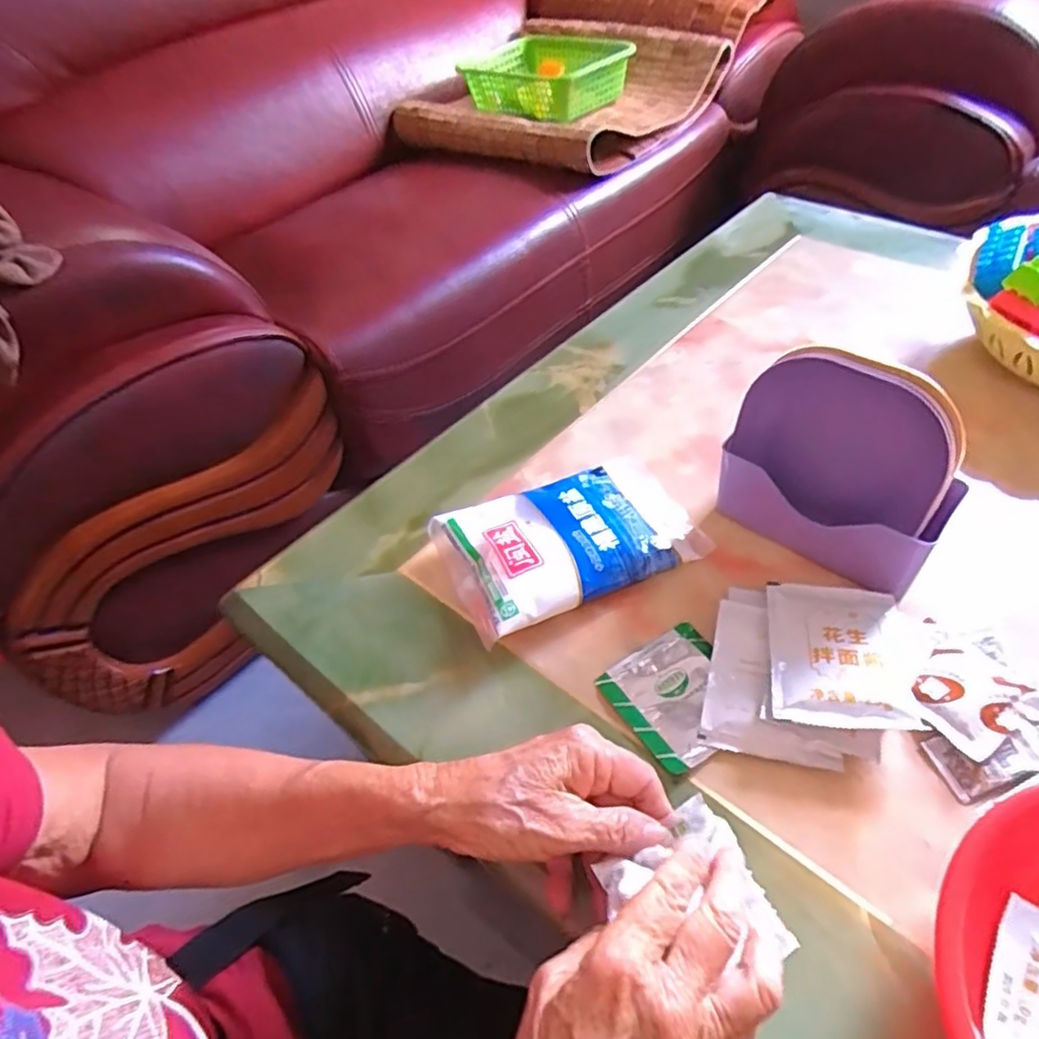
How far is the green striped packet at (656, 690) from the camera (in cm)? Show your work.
Edge pixels: (632, 653), (709, 759)
Physical span ≈ 7.9 cm
Span in the image = √((709 − 632)² + (759 − 653)²) = 131 px
Focal length ≈ 650 px
Depth = focal length × physical span ÷ span in the image = 650 × 7.9 ÷ 131 = 39.2 cm
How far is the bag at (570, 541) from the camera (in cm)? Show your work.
Edge pixels: (452, 585), (668, 494)
Physical span ≈ 16.7 cm
Span in the image = √((668 − 452)² + (585 − 494)²) = 234 px
Depth = focal length × physical span ÷ span in the image = 650 × 16.7 ÷ 234 = 46.4 cm
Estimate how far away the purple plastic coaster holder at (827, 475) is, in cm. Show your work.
Edge pixels: (743, 400), (956, 509)
Physical span ≈ 15.4 cm
Span in the image = √((956 − 743)² + (509 − 400)²) = 239 px
Depth = focal length × physical span ÷ span in the image = 650 × 15.4 ÷ 239 = 41.9 cm
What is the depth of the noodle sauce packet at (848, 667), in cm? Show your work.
Edge pixels: (769, 647), (932, 647)
Physical span ≈ 9.7 cm
Span in the image = 932 − 769 = 163 px
Depth = focal length × physical span ÷ span in the image = 650 × 9.7 ÷ 163 = 38.7 cm
